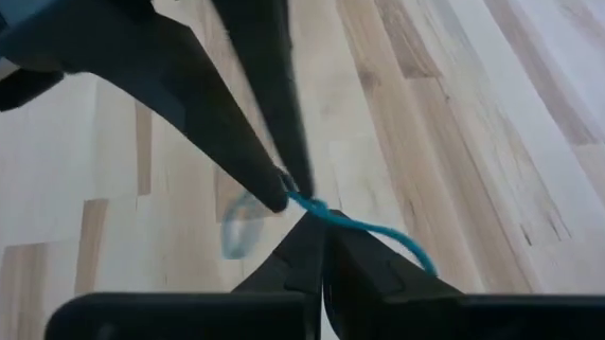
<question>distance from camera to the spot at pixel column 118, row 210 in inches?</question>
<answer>9.1 in</answer>
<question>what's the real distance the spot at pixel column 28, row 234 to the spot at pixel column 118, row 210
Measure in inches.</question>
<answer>2.2 in</answer>
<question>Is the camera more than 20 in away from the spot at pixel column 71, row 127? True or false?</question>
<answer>false</answer>
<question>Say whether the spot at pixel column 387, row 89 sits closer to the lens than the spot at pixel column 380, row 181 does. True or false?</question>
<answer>false</answer>
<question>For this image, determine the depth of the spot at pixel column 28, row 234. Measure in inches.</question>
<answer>8.4 in</answer>
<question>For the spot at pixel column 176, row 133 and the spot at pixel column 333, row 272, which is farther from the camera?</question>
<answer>the spot at pixel column 176, row 133</answer>
